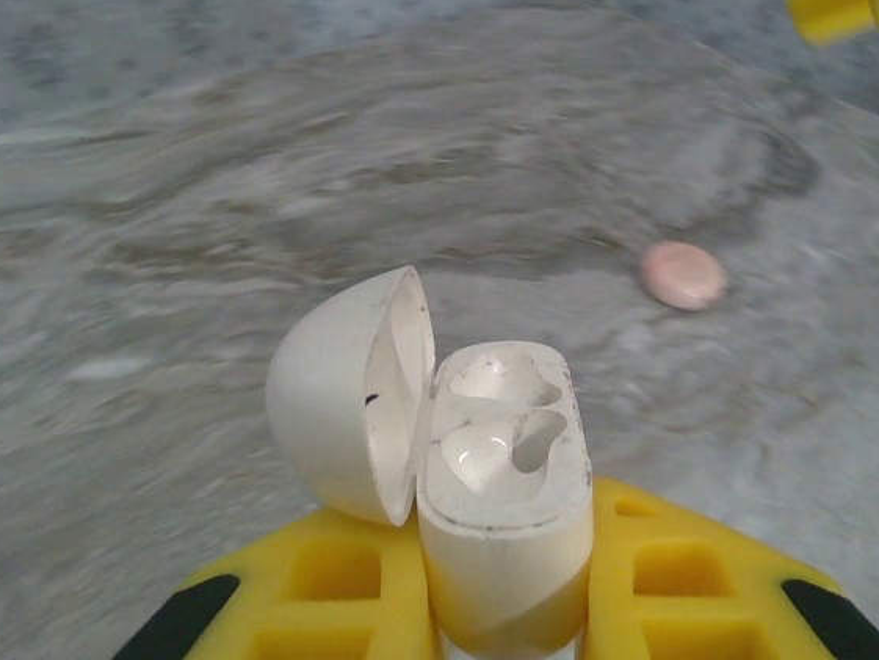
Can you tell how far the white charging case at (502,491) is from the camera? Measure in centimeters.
about 7.1 cm
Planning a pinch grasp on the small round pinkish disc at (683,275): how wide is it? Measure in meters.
about 0.053 m
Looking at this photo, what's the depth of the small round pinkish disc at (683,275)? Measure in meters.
about 0.366 m
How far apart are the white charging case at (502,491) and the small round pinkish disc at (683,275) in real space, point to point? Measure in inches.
about 12.4 in
